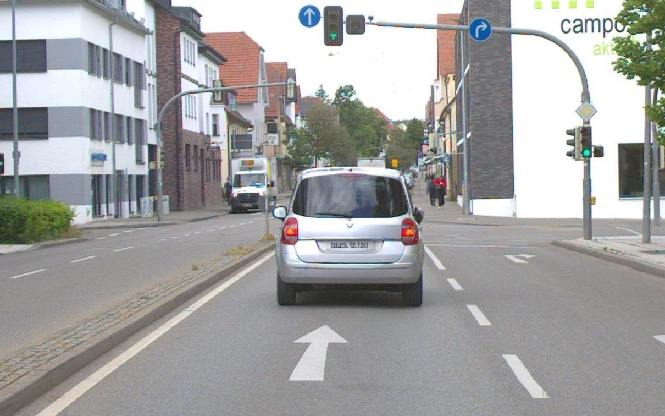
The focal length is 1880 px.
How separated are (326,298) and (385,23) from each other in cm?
2895

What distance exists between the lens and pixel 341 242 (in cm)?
2031

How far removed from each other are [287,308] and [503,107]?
56593 millimetres

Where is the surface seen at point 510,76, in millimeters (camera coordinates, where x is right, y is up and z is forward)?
(7420, 5440, 78171)

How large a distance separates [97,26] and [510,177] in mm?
18125

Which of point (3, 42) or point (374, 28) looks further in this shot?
point (3, 42)

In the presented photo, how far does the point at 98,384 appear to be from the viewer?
13.7 m

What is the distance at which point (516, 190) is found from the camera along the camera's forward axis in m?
78.2

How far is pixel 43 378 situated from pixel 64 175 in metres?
65.7

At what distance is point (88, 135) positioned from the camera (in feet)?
255

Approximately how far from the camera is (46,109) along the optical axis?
256 feet

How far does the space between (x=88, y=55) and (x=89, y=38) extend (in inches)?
28.8

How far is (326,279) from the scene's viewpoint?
20309mm

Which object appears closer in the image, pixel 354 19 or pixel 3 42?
pixel 354 19

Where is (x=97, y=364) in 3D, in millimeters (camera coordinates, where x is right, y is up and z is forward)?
(-1785, -1179, 14368)

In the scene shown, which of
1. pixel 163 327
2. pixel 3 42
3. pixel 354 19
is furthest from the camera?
pixel 3 42

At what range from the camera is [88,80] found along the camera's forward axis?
3066 inches

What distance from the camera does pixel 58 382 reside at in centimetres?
1281

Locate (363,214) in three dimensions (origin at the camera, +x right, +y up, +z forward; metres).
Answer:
(0.33, -0.07, 20.40)

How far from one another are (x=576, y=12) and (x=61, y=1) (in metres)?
21.3

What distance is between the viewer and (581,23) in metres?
77.8

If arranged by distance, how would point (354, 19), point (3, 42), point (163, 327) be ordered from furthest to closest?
point (3, 42) → point (354, 19) → point (163, 327)
